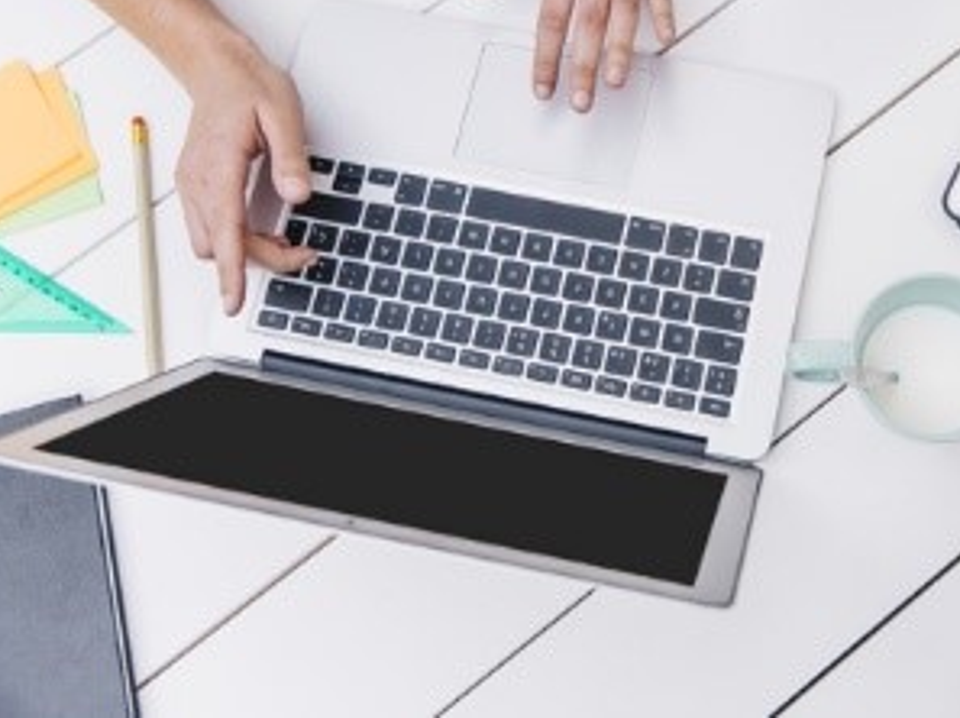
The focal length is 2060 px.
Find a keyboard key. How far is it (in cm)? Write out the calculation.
Location: (544, 215)
Endpoints: (467, 202), (622, 231)
Span in the image = √((622 − 467)² + (231 − 202)²) = 158 px
Actual span ≈ 9.0 cm
Distance = focal length × actual span / span in the image = 2060 × 9.0 / 158 = 117.3 cm
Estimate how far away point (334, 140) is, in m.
1.196
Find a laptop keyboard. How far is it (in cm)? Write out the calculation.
Location: (522, 289)
Endpoints: (289, 237), (741, 328)
Span in the image = √((741 − 289)² + (328 − 237)²) = 461 px
Actual span ≈ 26.0 cm
Distance = focal length × actual span / span in the image = 2060 × 26.0 / 461 = 116.2 cm
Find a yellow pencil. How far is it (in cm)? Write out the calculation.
Location: (147, 247)
Endpoints: (140, 118), (156, 373)
Span in the image = √((156 − 140)² + (373 − 118)²) = 256 px
Actual span ≈ 14.8 cm
Distance = focal length × actual span / span in the image = 2060 × 14.8 / 256 = 119.1 cm
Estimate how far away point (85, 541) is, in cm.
116.3
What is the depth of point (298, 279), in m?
1.168
